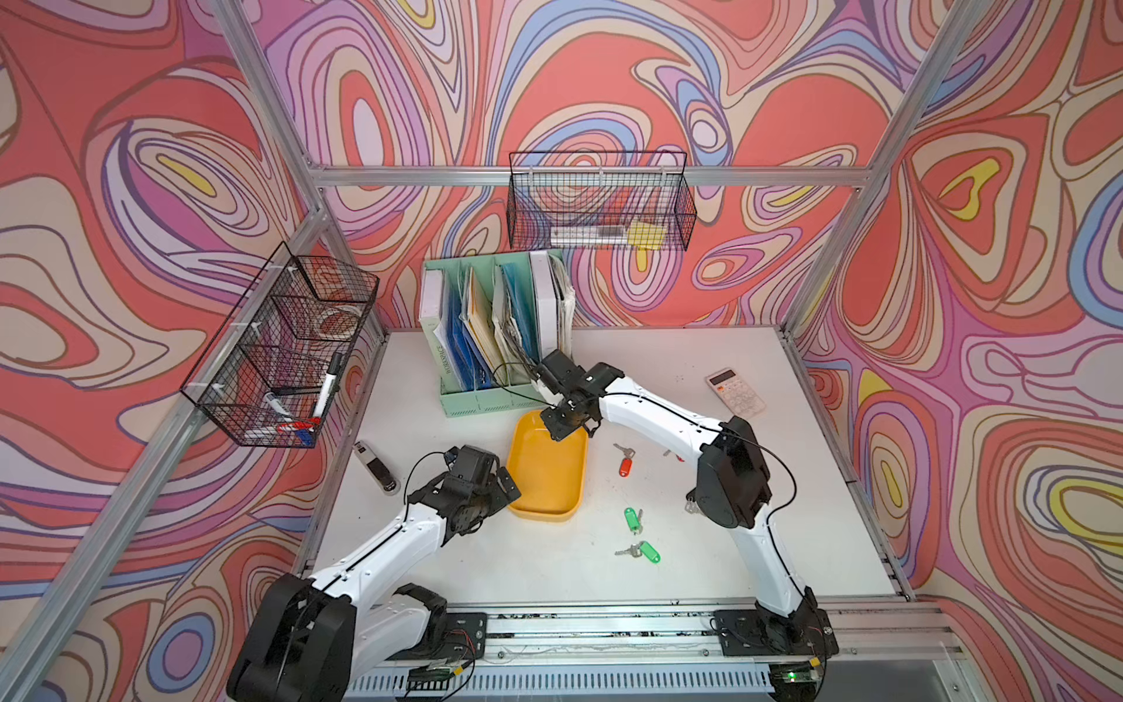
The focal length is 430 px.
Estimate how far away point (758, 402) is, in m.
1.06
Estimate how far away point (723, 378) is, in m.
1.10
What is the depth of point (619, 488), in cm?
92.9
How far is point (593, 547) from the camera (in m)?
0.85
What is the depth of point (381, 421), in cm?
129.8
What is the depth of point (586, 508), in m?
0.90
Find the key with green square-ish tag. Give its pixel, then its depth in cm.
(643, 548), 84.7 cm
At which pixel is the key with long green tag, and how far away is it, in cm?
(634, 519), 88.9 cm
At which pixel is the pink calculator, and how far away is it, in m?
(730, 383), 1.088 m
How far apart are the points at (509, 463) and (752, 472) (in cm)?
49.4
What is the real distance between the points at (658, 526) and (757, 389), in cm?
45.8
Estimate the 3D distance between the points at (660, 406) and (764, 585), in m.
0.31
